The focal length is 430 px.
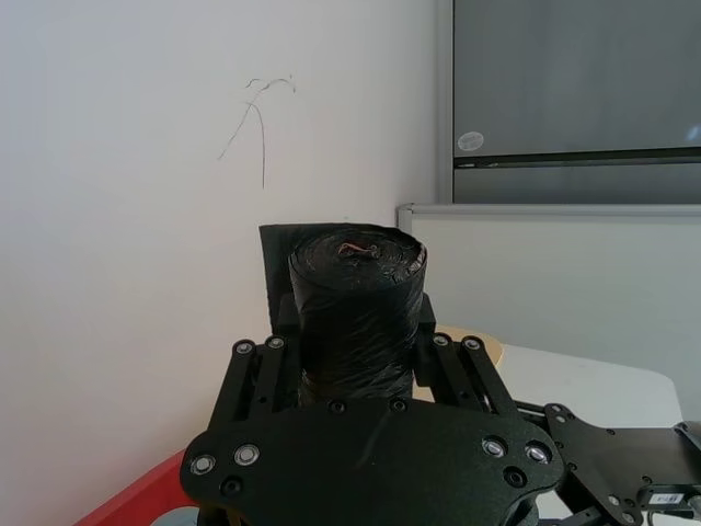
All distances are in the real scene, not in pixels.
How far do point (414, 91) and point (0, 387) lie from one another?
936mm

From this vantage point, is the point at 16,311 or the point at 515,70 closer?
the point at 16,311

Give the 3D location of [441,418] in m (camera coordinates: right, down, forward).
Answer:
(0.023, 0.037, 0.108)

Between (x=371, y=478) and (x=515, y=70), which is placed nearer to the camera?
(x=371, y=478)

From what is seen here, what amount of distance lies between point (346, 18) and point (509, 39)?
0.559 meters

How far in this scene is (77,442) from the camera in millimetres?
399

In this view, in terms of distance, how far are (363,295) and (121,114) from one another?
1.253 ft

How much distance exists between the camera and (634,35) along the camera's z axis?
962 millimetres

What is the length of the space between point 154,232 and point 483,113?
3.171 feet

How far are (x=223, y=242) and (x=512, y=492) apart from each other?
0.492 meters

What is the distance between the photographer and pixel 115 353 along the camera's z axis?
425 millimetres

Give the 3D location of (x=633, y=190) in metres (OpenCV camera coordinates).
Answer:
(0.685, -0.189, 1.037)

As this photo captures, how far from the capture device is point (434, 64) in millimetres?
1098

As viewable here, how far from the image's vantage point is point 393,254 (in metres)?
0.150

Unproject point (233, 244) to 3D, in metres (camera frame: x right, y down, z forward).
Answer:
(-0.150, -0.030, 0.552)

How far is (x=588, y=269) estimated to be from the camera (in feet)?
2.676

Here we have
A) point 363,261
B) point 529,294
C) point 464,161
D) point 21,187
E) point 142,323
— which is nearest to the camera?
point 363,261

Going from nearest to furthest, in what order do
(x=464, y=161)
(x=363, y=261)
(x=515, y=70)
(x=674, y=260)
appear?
(x=363, y=261), (x=674, y=260), (x=515, y=70), (x=464, y=161)

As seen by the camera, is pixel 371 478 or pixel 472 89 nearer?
pixel 371 478

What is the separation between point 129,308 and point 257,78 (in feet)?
1.081

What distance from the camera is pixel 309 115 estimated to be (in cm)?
66.2

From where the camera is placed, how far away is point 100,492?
0.420 metres

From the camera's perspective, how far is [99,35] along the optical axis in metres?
0.382
